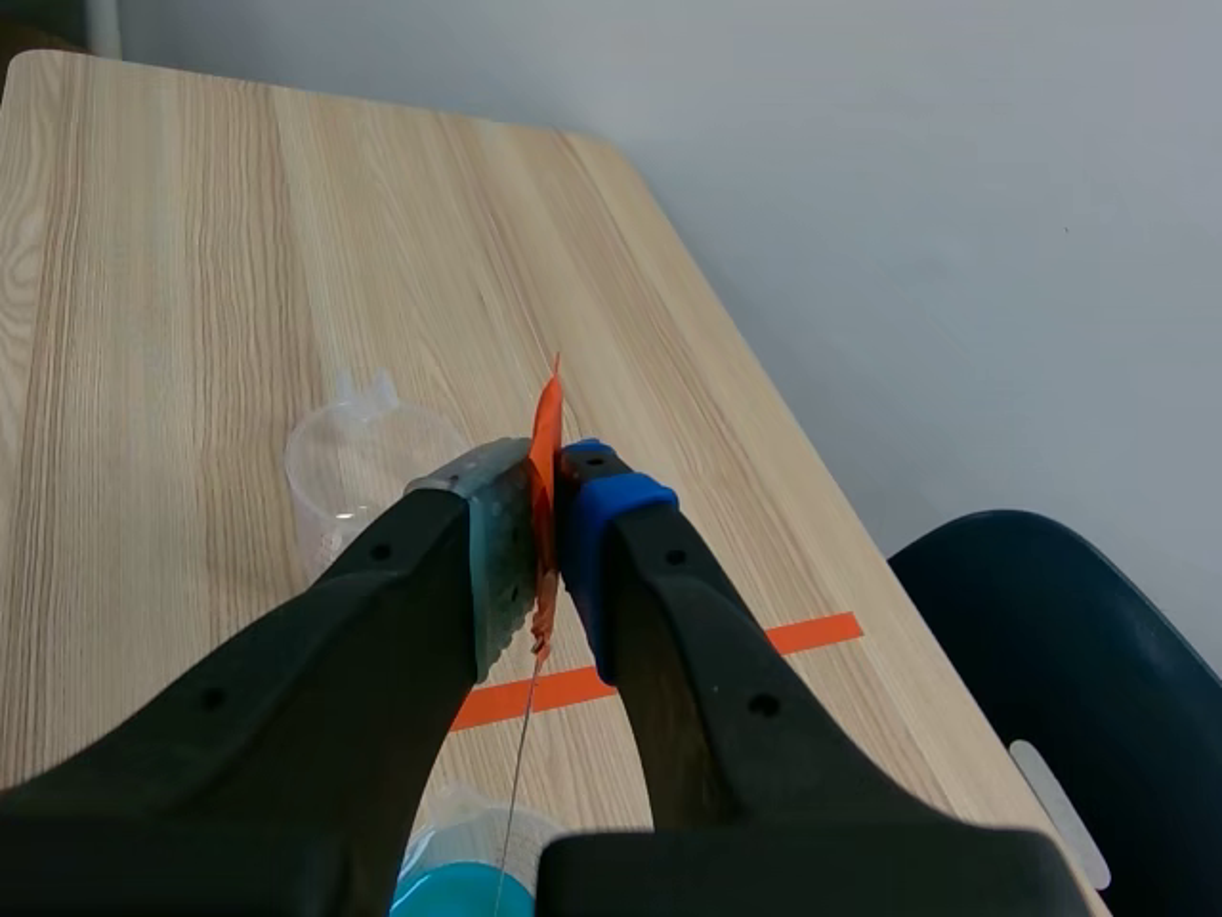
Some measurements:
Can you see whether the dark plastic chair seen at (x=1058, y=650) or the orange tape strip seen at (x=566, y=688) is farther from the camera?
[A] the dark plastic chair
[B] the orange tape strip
[A]
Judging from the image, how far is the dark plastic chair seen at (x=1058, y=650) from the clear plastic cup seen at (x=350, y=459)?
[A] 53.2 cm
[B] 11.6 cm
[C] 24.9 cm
[A]
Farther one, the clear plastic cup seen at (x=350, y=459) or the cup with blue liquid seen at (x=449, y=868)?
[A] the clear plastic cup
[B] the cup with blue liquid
[A]
